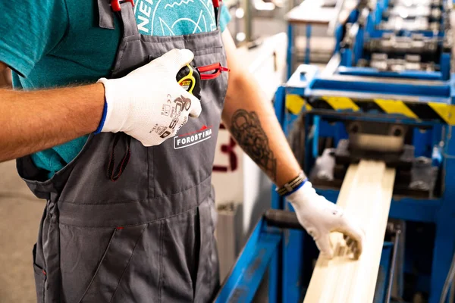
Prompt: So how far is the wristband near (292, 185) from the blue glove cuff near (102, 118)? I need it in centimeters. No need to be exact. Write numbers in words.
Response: fifty-three centimetres

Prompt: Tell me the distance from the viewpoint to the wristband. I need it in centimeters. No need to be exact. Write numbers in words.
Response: one hundred sixty-seven centimetres

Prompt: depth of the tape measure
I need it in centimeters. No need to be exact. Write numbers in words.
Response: one hundred thirty-seven centimetres

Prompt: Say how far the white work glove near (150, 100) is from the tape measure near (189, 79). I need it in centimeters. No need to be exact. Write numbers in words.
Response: nine centimetres

